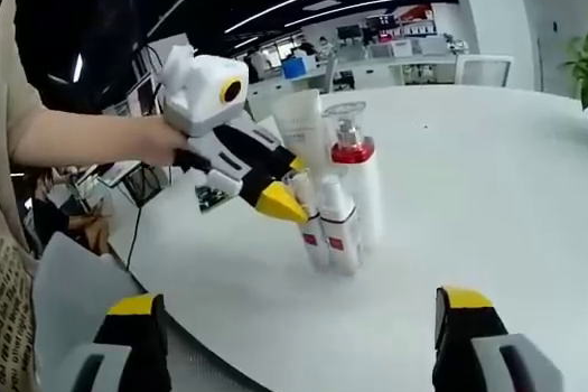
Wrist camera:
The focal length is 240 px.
To pick up the short white bottle at column 338, row 212, how wide is it across? Report lengths in mm. Roughly is fine.

36 millimeters

Depth estimate for the short white bottle at column 338, row 212, please. Report lengths in mm. Roughly is fine.

206 millimeters

